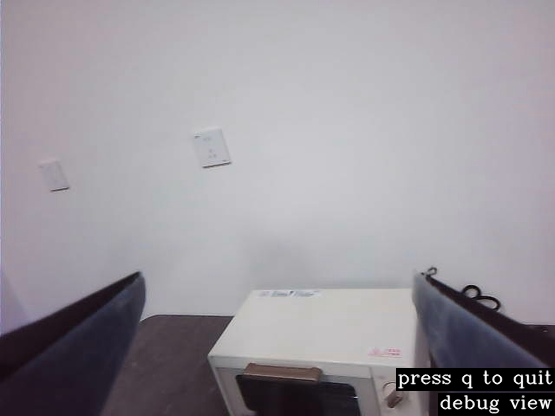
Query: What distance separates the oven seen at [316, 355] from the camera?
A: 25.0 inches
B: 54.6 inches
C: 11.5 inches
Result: A
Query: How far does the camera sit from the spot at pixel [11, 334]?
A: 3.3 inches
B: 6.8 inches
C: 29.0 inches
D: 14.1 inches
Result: A
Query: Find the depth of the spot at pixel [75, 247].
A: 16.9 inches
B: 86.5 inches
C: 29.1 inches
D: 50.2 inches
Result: D
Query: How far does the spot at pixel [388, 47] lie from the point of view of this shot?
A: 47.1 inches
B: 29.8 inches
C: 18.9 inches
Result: B
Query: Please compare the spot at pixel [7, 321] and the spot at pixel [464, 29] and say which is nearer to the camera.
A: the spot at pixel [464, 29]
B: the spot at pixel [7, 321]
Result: A
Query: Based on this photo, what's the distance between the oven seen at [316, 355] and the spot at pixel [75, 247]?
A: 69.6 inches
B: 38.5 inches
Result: B
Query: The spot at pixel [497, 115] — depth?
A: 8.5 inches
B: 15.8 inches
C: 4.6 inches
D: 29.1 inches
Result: D
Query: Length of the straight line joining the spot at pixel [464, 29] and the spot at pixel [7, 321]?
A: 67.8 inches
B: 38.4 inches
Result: A
